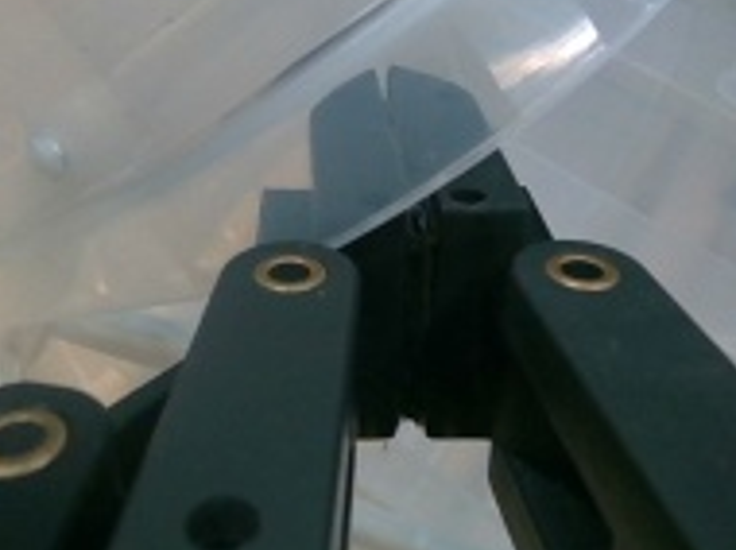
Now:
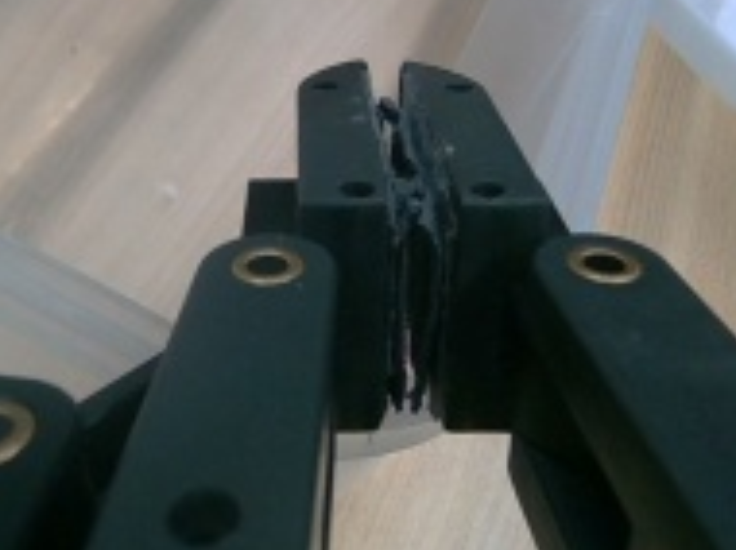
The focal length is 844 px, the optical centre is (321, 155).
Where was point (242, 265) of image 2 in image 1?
on the gripper
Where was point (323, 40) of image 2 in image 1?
hidden
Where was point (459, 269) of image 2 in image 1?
on the gripper
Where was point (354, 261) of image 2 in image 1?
on the gripper
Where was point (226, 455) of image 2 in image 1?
on the gripper
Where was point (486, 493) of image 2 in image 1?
out of view
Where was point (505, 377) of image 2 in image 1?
on the gripper
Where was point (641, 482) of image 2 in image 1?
on the gripper
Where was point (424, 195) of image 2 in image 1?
on the gripper
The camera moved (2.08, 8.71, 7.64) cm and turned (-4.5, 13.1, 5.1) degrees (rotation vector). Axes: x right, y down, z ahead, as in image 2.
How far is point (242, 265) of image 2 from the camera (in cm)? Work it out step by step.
In image 1: it moves with the camera, so can't triangulate
Depth ≈ 7.8 cm
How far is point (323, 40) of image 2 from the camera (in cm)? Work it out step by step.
In image 1: hidden, so can't triangulate
Depth ≈ 26.1 cm
